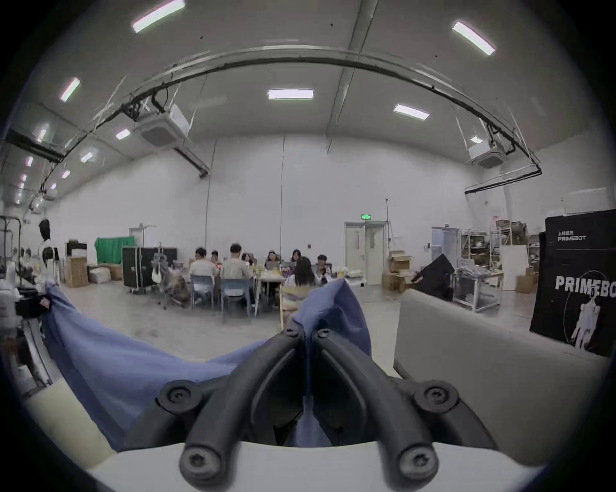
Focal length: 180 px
For this image, is pixel x=426, y=116 less than 200 cm away from the camera? Return a boolean. Answer: False
Please report the distance between the lens and pixel x=247, y=143. (in cm) Tell me briefly. Answer: Somewhere near 574 cm.
How far away from the viewer does pixel x=435, y=169 sit? (in cm) Answer in a sentence. Answer: I'd estimate 621 cm.
